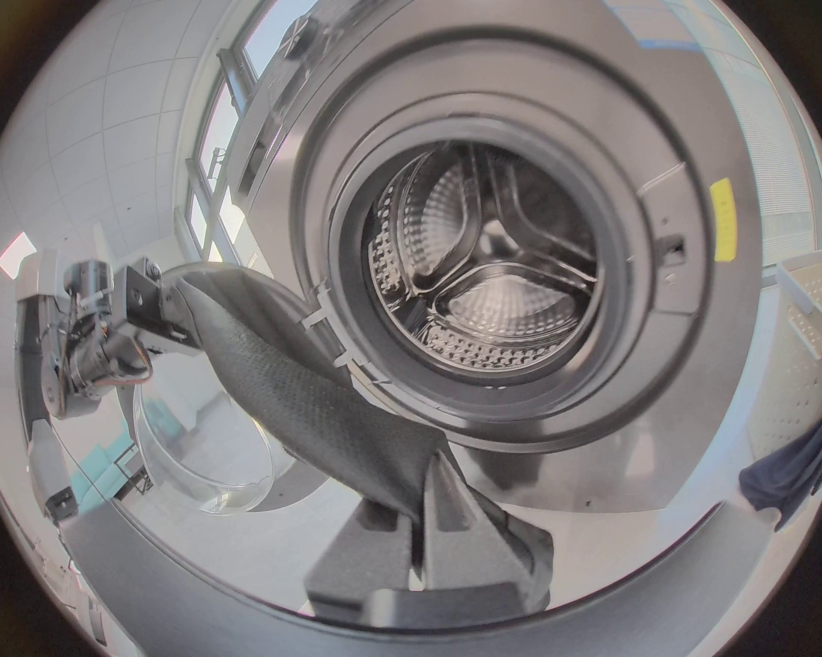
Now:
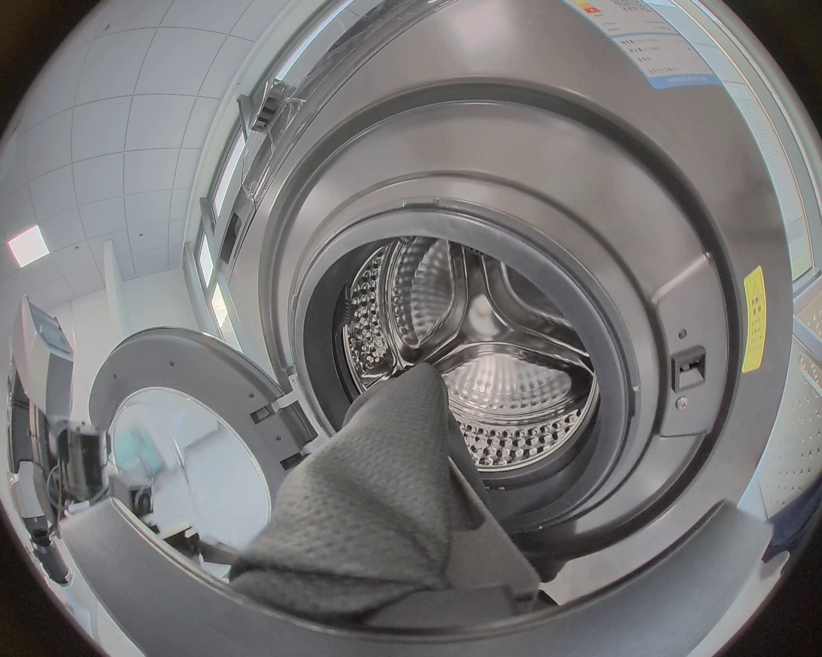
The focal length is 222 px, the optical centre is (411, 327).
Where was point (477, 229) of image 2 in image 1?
[502, 132]
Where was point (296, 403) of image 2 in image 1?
[325, 319]
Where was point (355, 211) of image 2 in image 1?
[392, 124]
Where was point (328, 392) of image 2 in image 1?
[357, 306]
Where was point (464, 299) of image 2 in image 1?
[476, 224]
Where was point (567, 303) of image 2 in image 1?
[577, 187]
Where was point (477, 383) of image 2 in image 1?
[486, 307]
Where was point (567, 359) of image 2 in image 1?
[572, 282]
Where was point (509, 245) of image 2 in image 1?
[527, 144]
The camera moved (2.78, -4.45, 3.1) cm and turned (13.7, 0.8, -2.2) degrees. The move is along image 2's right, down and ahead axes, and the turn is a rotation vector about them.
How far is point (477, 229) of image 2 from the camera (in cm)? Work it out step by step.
Same point in image 1: (502, 132)
Lens distortion: too large to triangulate
Depth ≈ 10.6 cm
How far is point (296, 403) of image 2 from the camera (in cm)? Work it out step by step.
Same point in image 1: (325, 319)
Lens distortion: too large to triangulate
Depth ≈ 28.9 cm
